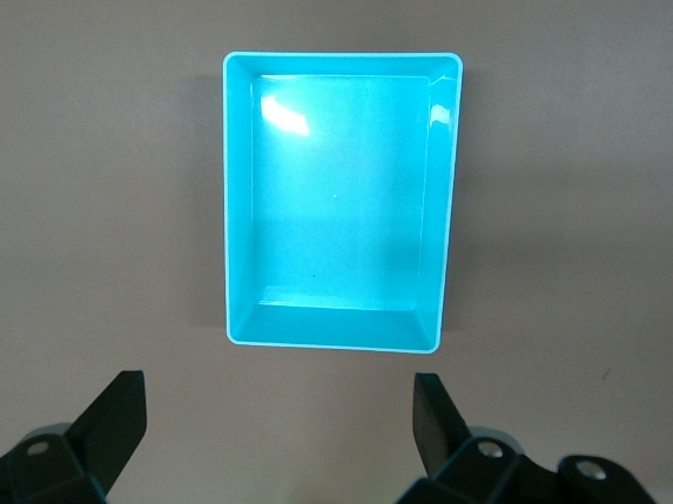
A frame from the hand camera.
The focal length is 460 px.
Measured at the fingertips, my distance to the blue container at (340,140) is 44.2 centimetres.
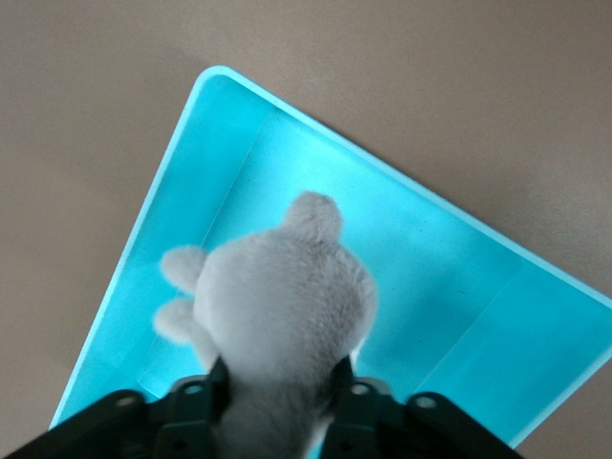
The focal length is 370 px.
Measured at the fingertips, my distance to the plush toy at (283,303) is 5.0 centimetres.
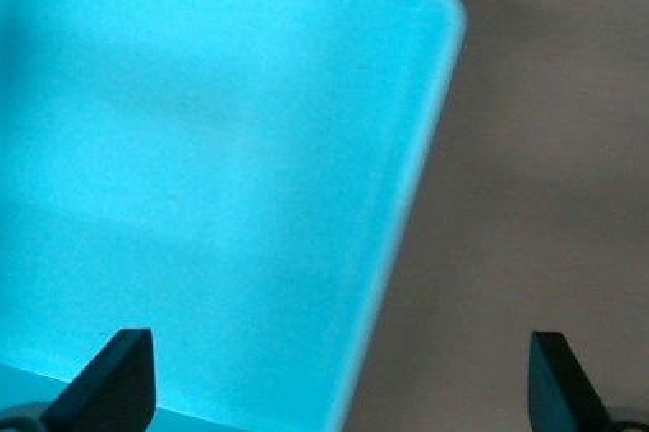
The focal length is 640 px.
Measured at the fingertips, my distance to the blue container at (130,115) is 24.1 centimetres.
